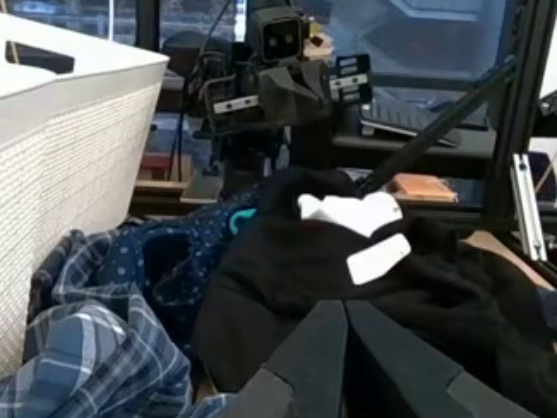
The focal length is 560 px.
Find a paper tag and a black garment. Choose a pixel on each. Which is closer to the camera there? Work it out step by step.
Paper tag: at (372, 261), depth ~ 48.0 cm
Black garment: at (453, 293), depth ~ 42.8 cm
Depths: 42.8 < 48.0
Closer: black garment
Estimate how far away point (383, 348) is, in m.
0.080
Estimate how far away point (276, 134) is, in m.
0.756
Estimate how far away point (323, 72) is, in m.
0.585
